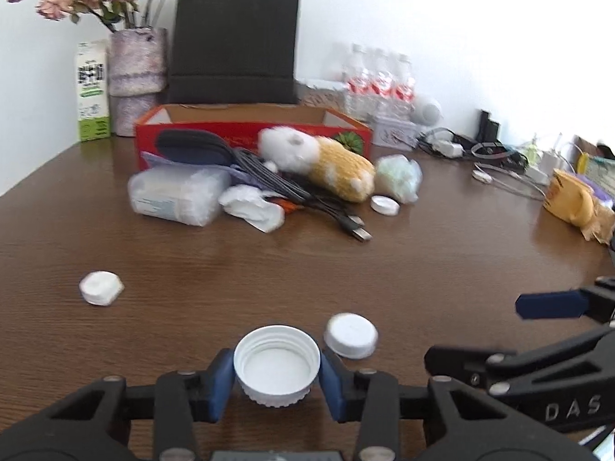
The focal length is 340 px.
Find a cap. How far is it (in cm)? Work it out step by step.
Location: (351, 335)
Edges: (326, 329), (376, 343)
Size in pixels = sqrt((376 - 326)**2 + (343 - 329)**2) = 52 px
True size ~ 3.1 cm
Depth = focal length * true size / size in pixels = 340 * 3.1 / 52 = 20.3 cm
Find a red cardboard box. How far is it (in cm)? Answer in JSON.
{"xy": [239, 124], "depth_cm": 38.9}
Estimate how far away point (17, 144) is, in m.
0.693
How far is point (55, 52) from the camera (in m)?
0.581
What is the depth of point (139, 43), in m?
0.528
